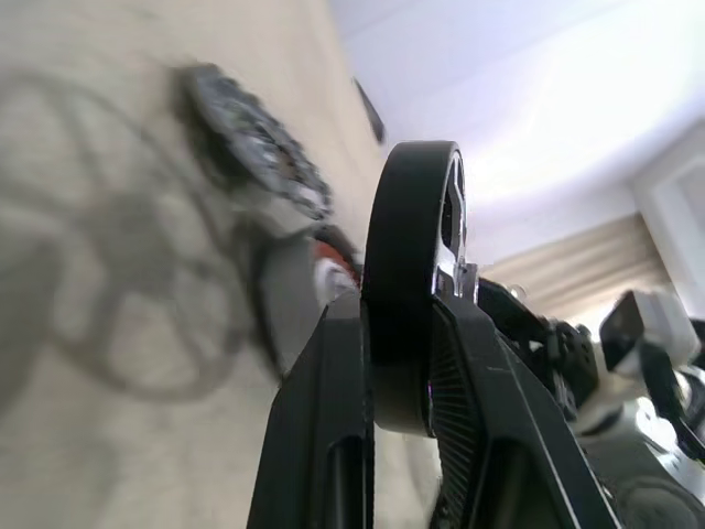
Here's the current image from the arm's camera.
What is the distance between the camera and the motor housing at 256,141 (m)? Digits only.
0.205
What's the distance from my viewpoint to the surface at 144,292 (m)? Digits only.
0.125
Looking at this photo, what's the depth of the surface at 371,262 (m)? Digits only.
0.094
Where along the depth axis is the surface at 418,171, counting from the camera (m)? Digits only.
0.103
